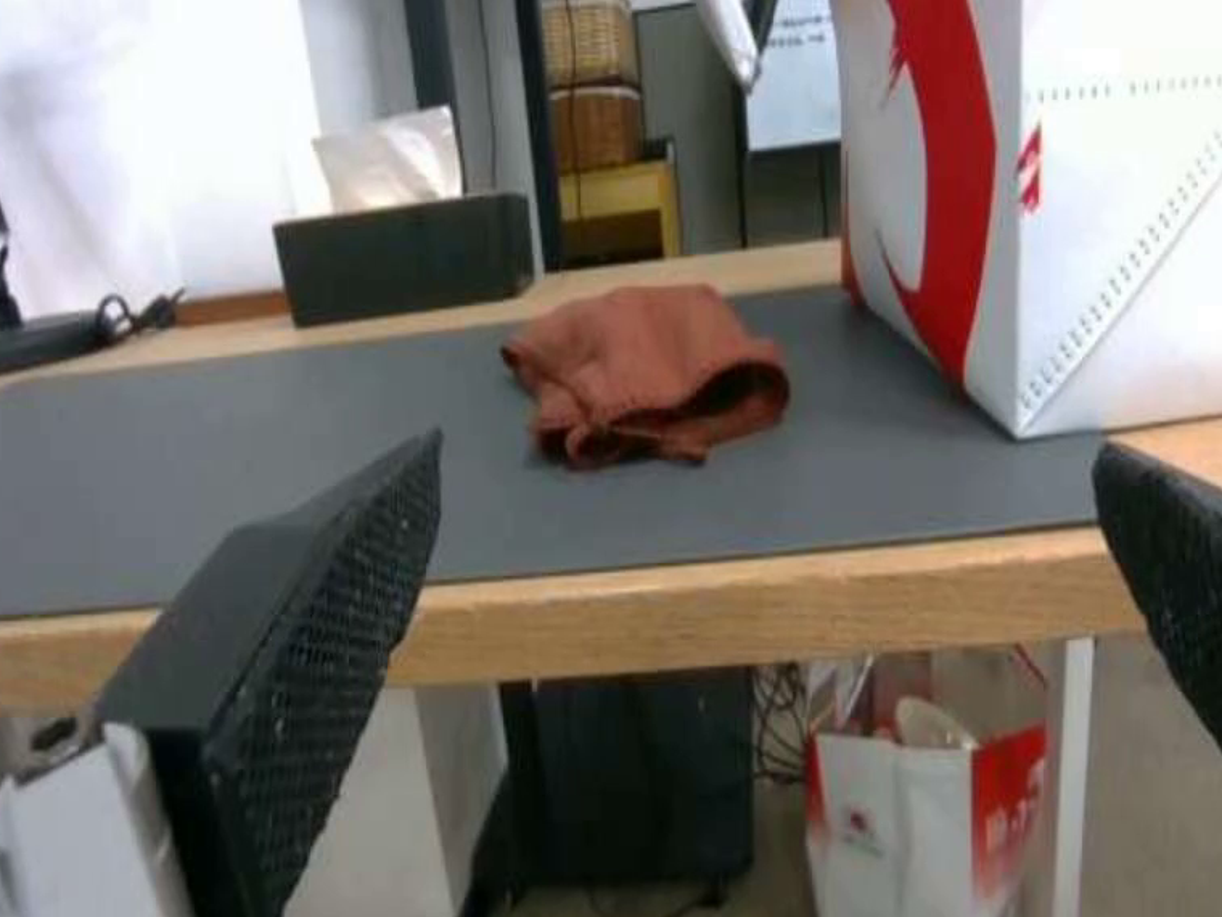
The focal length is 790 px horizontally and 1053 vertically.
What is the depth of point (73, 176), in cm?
93.2
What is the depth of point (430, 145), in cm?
76.0
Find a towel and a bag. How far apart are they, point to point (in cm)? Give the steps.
Towel: at (642, 372), depth ≈ 34.3 cm
Bag: at (1164, 116), depth ≈ 28.1 cm
Difference across the image ≈ 20.4 cm
Depth difference = 34.3 − 28.1 = 6.2 cm
Distance = √(difference across the image² + depth difference²) = √(20.4² + 6.2²) = 21.3 cm
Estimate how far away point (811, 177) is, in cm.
264.2
